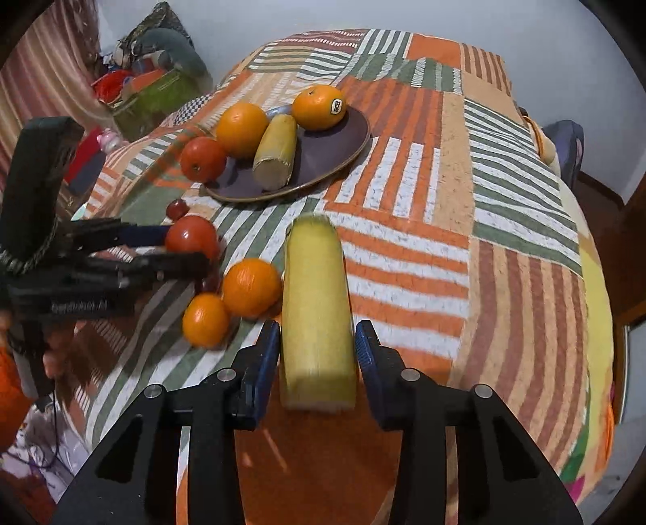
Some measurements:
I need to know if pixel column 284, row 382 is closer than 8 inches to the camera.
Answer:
Yes
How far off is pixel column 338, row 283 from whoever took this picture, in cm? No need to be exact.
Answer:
~14 centimetres
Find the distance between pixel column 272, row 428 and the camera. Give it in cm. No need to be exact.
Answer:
~11 centimetres
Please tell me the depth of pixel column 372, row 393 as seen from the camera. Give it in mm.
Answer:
~77 millimetres
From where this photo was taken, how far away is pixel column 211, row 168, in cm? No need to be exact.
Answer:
~22 centimetres
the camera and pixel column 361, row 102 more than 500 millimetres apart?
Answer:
No
